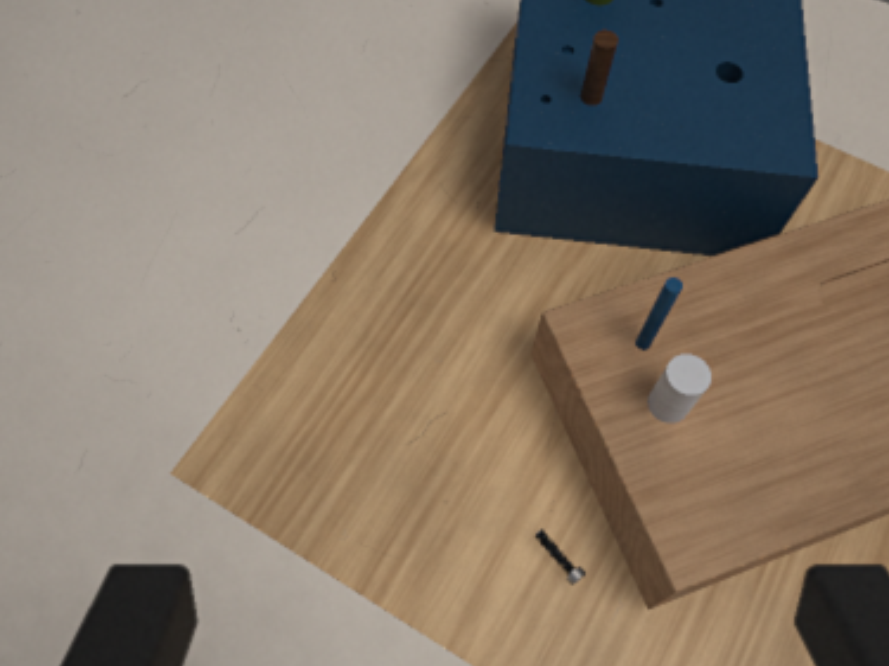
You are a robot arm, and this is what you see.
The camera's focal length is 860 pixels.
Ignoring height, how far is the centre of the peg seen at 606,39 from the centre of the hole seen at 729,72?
6.3 centimeters
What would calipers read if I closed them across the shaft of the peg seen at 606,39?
1.0 centimeters
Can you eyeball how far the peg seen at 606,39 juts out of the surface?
3.3 centimeters
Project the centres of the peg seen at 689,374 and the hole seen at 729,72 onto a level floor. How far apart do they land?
15.0 centimeters
